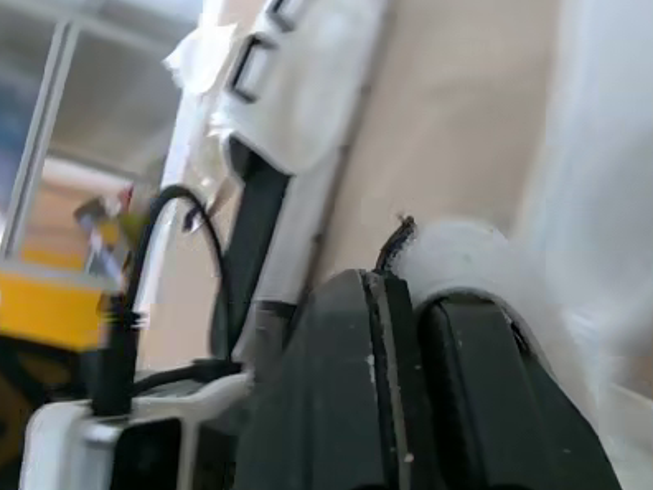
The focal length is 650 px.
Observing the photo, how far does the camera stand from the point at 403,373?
6.5 cm

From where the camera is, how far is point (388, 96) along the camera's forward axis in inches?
12.64

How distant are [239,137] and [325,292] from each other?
9.47 inches

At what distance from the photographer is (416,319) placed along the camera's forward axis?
0.078m

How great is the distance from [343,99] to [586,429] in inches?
11.00

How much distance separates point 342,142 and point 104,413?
7.42 inches

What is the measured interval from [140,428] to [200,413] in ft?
0.112

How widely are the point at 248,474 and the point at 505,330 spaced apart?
0.031 m

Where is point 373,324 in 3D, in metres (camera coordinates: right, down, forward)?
(0.005, 0.009, 0.071)

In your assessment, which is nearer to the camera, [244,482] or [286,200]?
[244,482]

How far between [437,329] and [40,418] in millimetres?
157

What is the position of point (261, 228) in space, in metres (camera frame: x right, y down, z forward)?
(-0.034, -0.009, 0.336)

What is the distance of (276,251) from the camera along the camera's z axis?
32.7 centimetres

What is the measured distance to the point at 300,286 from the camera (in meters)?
0.337

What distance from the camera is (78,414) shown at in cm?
18.9

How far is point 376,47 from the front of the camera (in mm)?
336

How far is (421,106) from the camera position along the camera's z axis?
11.44 inches

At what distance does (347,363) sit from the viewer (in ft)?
0.214

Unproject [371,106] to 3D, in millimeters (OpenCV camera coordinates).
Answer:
(24, -72, 333)
